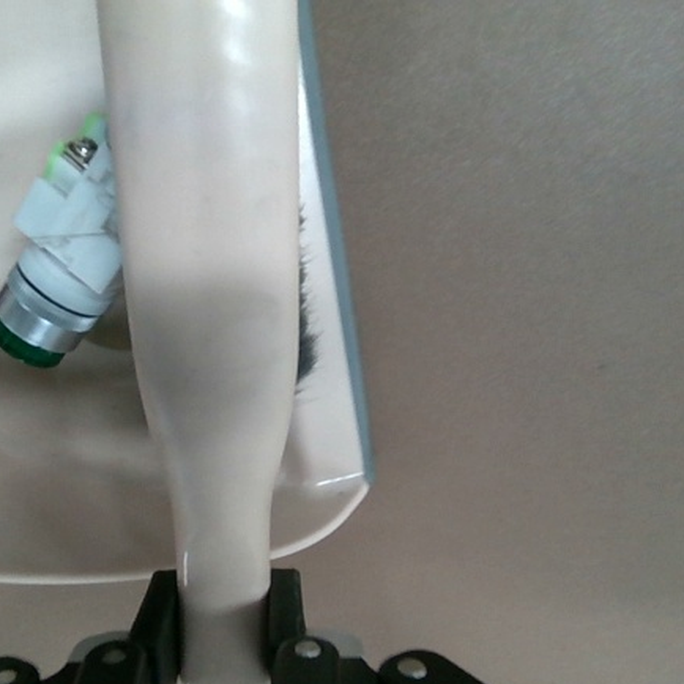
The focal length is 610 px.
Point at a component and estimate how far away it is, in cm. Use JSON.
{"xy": [57, 270], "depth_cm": 16.3}
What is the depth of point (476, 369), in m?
0.191
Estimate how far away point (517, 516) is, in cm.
20.3
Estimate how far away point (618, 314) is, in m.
0.181
